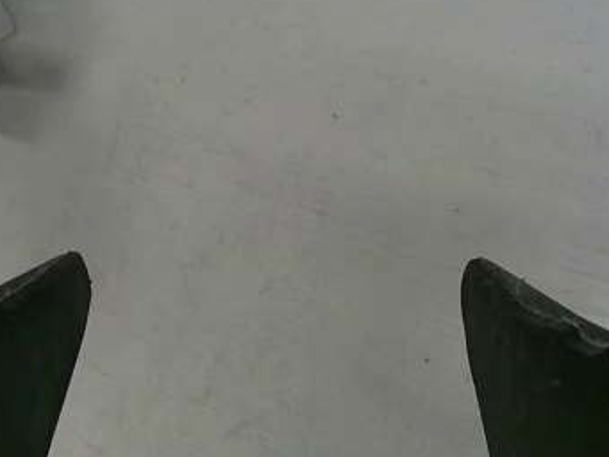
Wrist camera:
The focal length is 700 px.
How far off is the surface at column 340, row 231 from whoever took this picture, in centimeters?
31.6
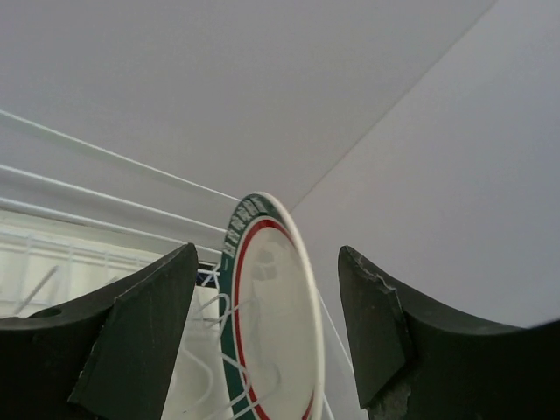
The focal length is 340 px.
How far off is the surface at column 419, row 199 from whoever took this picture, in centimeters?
35.3
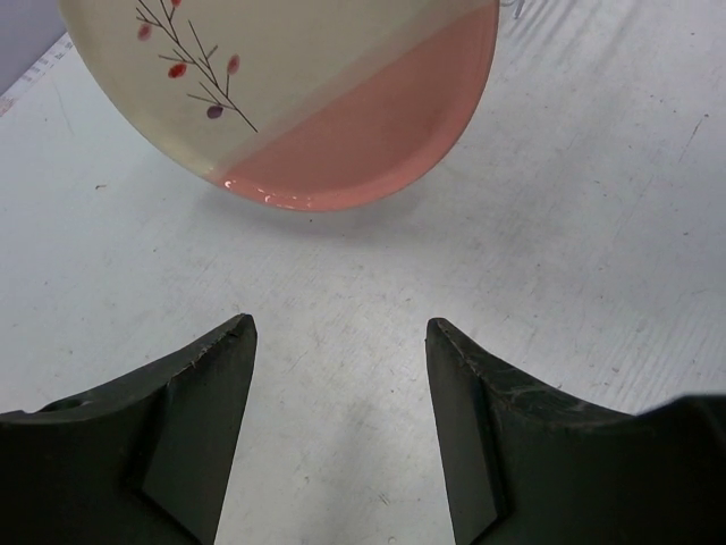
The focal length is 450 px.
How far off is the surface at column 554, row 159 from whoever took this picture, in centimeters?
29.8
